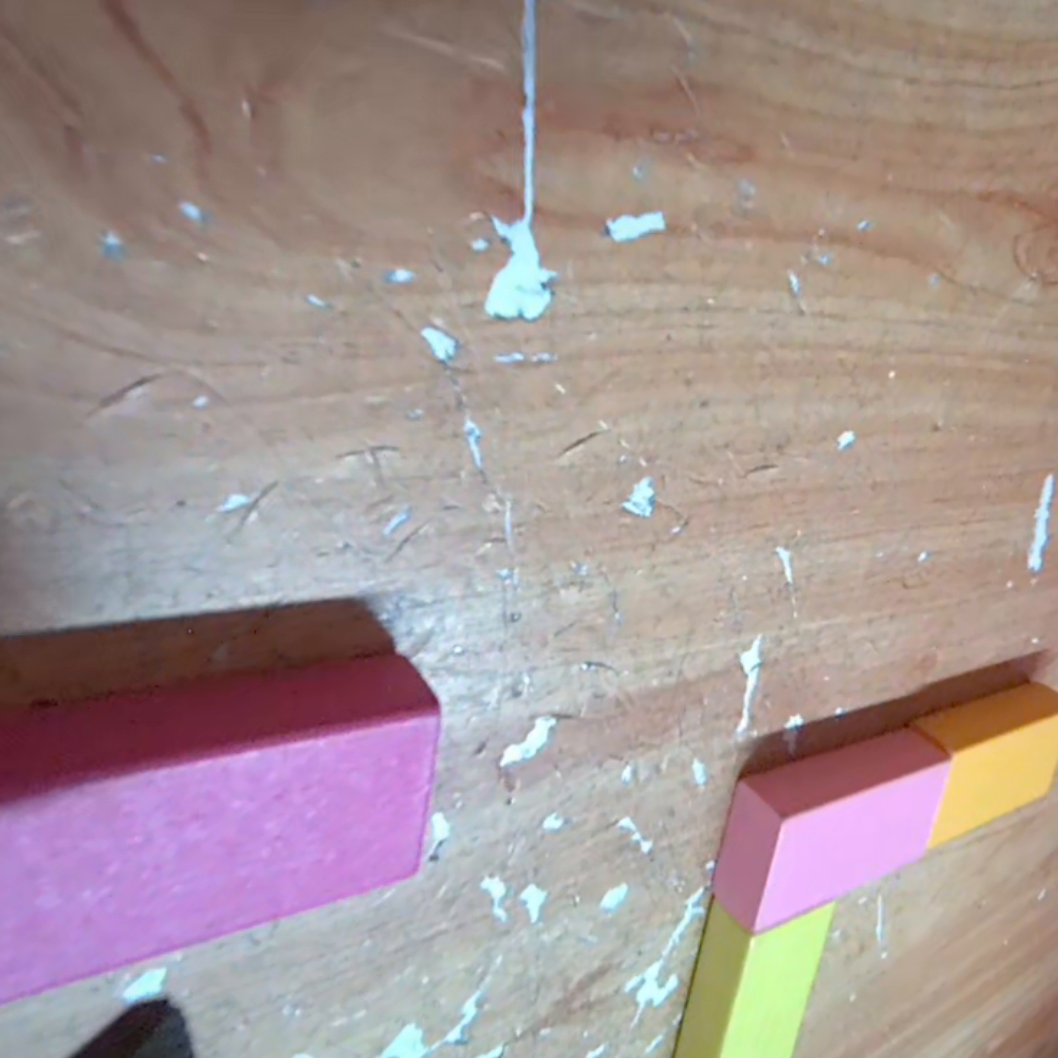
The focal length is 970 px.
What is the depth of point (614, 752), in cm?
18.3
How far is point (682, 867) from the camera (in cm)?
20.9
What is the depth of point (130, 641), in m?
0.120
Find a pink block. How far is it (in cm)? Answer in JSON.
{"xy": [134, 827], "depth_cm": 11.2}
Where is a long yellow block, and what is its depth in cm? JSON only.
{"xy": [748, 994], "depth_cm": 21.9}
